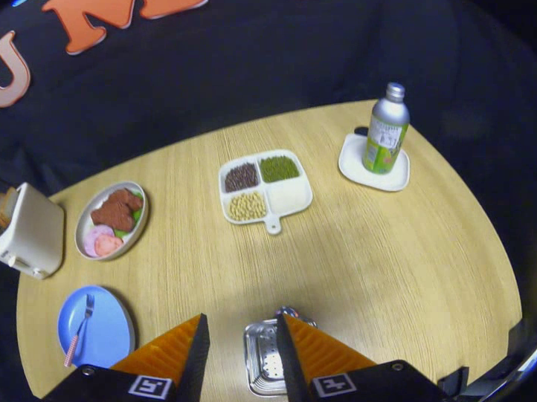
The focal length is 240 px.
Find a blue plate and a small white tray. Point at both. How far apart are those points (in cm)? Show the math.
Blue plate: at (108, 336), depth ~ 32.8 cm
Small white tray: at (274, 189), depth ~ 39.8 cm
Gap in the image plane ~ 40.3 cm
Depth gap = 39.8 - 32.8 = 7.0 cm
Straight-line distance = sqrt(gap in the image plane**2 + depth gap**2) = sqrt(40.3**2 + 7.0**2) = 40.9 cm
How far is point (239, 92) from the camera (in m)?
0.54
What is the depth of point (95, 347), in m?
0.32
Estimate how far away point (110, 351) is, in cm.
31.1
